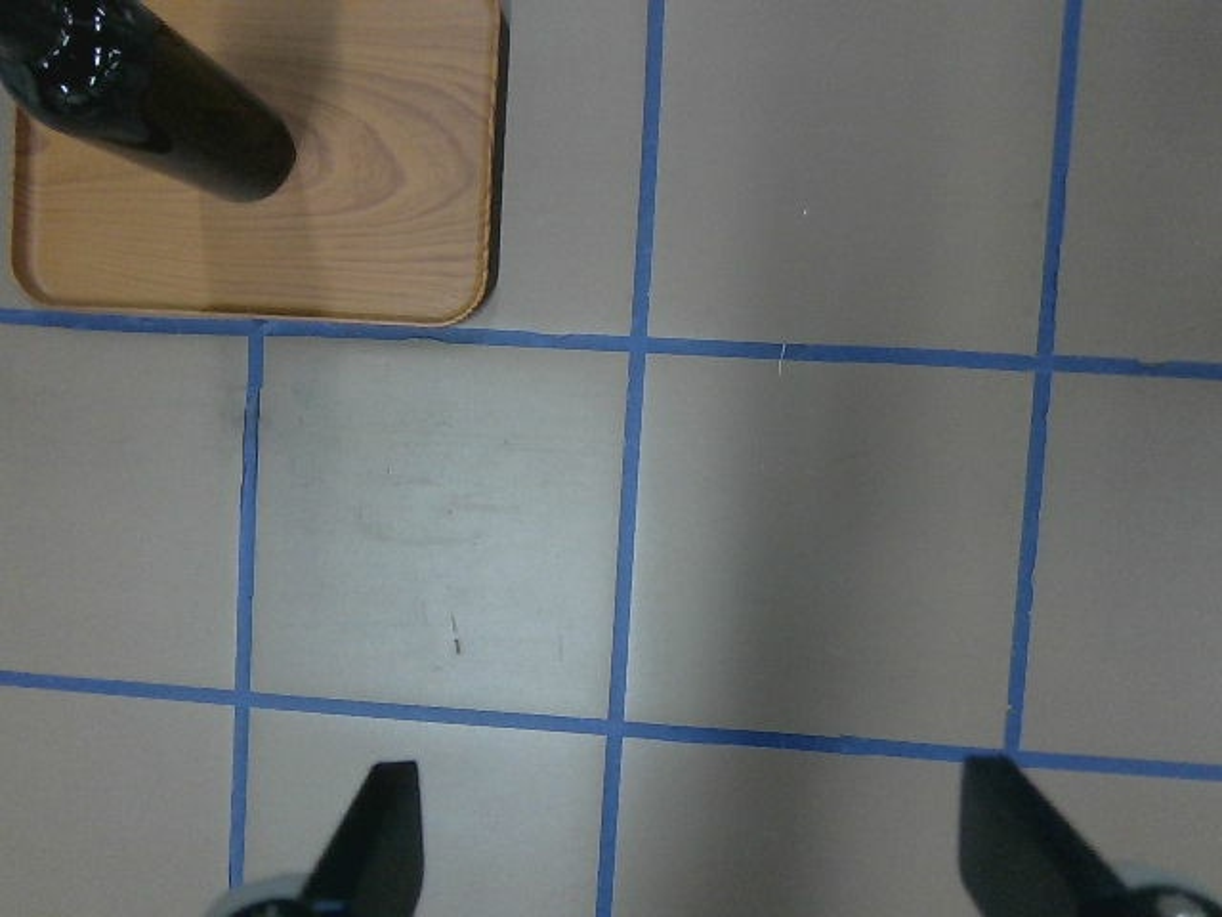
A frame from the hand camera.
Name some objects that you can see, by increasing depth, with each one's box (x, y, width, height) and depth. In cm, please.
dark glass bottle: [0, 0, 296, 201], 39.1 cm
brown wooden tray: [11, 0, 491, 325], 54.5 cm

